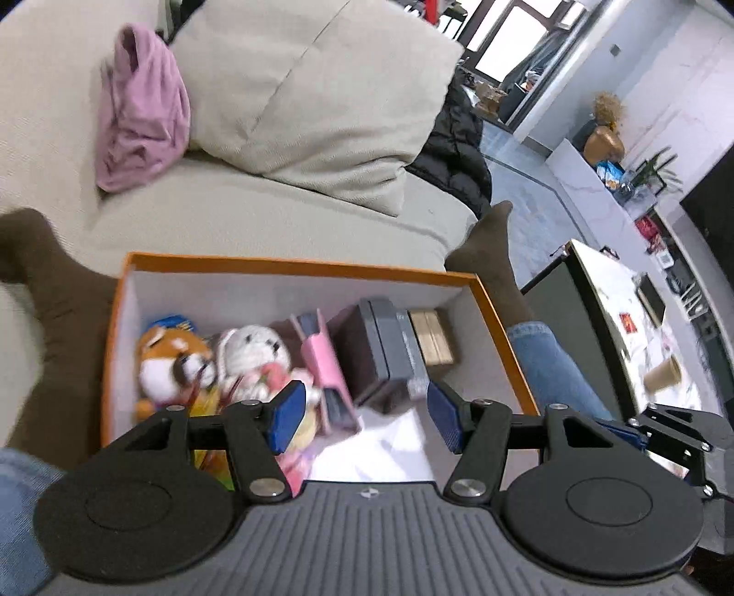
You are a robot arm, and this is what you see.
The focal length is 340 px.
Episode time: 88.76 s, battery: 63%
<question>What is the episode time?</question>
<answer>88.76 s</answer>
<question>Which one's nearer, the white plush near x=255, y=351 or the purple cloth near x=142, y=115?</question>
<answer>white plush</answer>
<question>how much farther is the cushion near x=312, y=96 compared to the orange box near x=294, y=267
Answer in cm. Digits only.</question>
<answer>14.5</answer>
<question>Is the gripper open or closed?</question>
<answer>It is open.</answer>
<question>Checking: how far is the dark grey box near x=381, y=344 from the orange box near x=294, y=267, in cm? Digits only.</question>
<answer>9.3</answer>
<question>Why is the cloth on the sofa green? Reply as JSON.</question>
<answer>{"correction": "The cloth on the sofa is not green; it is pinkish purple."}</answer>
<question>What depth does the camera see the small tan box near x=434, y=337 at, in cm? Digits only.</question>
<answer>32.0</answer>
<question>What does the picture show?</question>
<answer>A black gripper is held over an open box of soft toys and other small items, in front of a light-coloured sofa with a cushion and a cloth on it.</answer>
